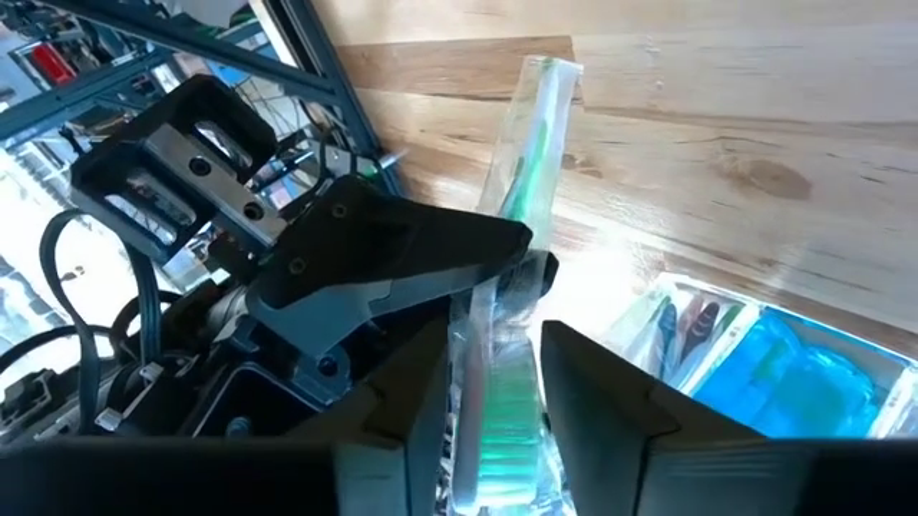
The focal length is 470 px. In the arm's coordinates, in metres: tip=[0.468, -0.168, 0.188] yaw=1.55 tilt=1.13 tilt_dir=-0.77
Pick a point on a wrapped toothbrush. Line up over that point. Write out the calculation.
Wrapped toothbrush: at (494, 394)
Spot straight below the gripper: (505, 343)
Gap right in the picture ≈ 0.008 m, after correcting for the viewing angle (in raw pixels, the point is left of the landing spot)
Gap up in the picture ≈ -0.003 m
Picture right, in the arm's axes = (cos(yaw), sin(yaw)) = (cos(1.55), sin(1.55)) = (0.021, 1.000)
Picture up, in the arm's axes = (-sin(yaw), cos(yaw)) = (-1.000, 0.021)
Move = gap right * picture right + gap up * picture up = 0.008 * (0.021, 1.000) + (-0.003) * (-1.000, 0.021) = (0.003, 0.008) m
Goal = tip + move = (0.468, -0.168) + (0.003, 0.008) = (0.471, -0.160) m
Distance to move = sqrt(0.003^2 + 0.008^2) = 0.009 m
Lined up before the move (within 0.02 m)? 0.009 < 0.02, so yes
